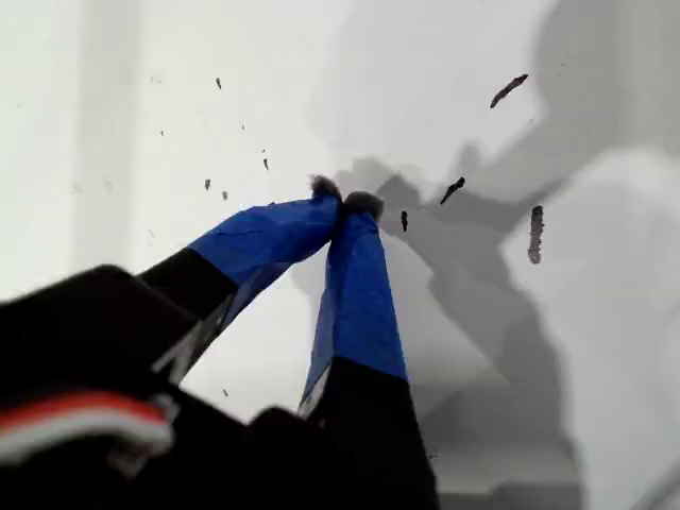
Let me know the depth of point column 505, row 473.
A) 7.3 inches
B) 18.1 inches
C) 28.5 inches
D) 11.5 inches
A) 7.3 inches
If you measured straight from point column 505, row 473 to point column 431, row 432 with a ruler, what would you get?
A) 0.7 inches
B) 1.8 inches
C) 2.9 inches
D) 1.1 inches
D) 1.1 inches
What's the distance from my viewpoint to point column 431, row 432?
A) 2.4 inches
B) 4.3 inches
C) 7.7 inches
C) 7.7 inches
